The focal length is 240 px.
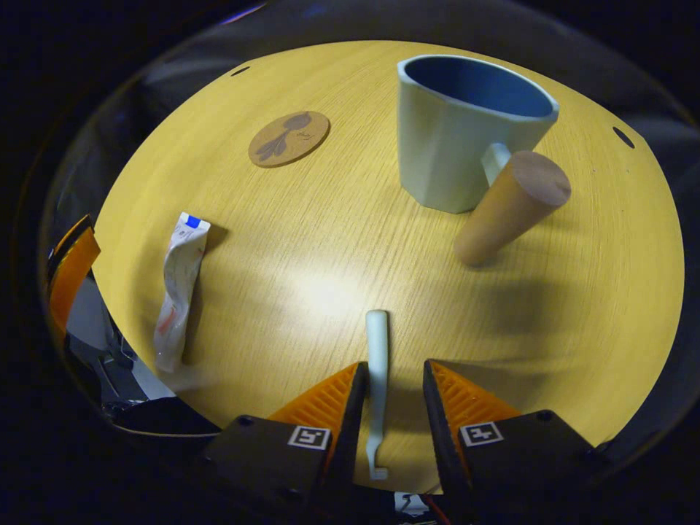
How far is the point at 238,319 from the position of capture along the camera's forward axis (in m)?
0.156

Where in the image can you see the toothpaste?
[177,292]

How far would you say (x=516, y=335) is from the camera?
0.377ft

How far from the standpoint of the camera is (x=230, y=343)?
154 millimetres

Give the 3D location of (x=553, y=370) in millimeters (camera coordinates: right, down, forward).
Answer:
(139, 88, 100)

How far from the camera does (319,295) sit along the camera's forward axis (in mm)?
147

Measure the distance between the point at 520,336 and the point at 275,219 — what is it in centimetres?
19.5

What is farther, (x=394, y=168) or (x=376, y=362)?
(x=394, y=168)

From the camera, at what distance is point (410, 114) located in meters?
0.081

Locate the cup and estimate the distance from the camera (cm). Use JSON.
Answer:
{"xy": [463, 135], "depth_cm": 7.2}

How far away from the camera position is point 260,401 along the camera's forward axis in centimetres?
14.1

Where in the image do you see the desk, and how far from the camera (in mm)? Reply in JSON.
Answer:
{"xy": [335, 240], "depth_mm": 153}

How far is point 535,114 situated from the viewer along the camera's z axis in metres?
0.061

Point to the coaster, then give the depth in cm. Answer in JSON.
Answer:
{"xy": [289, 138], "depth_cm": 18.2}

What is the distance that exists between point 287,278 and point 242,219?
71mm

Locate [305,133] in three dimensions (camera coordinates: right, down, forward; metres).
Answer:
(-0.046, -0.130, 0.180)

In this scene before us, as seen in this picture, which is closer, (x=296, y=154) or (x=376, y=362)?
(x=376, y=362)

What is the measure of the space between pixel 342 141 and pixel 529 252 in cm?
17.5

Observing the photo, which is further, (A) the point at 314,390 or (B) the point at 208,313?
(B) the point at 208,313

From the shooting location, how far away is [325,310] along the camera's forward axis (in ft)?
0.474

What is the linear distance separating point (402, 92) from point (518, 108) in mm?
68
